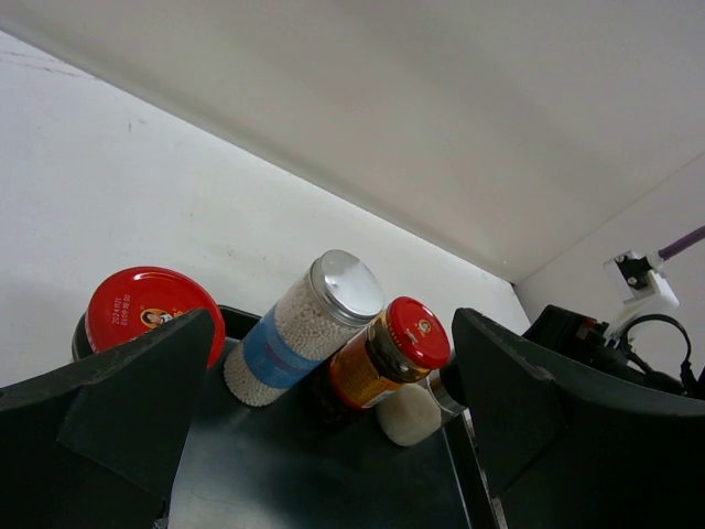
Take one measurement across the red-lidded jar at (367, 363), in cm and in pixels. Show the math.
True span ≈ 12.9 cm
Edges: (316, 395), (438, 320)
Apparent span = √((438 - 316)² + (395 - 320)²) = 143 px
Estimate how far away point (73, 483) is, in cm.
7.4
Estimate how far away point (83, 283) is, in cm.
34.1
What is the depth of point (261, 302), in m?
0.451
